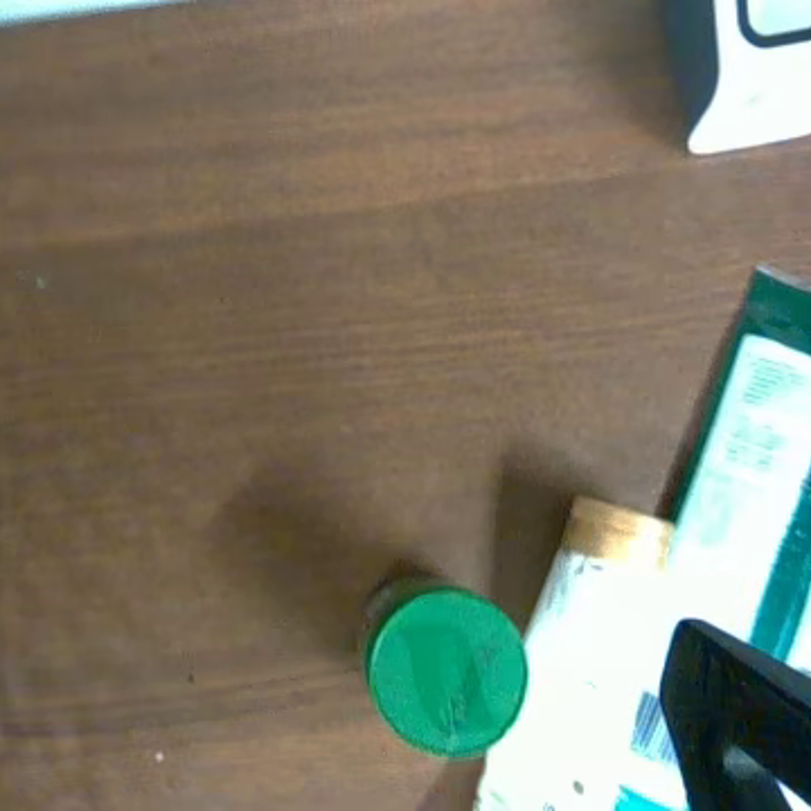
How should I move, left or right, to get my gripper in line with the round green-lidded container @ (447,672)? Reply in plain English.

The lateral correction needed for the round green-lidded container @ (447,672) is to the right.

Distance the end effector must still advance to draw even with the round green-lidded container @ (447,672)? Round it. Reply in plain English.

For the fingertips to be even with the round green-lidded container @ (447,672), the arm must advance 15 cm.

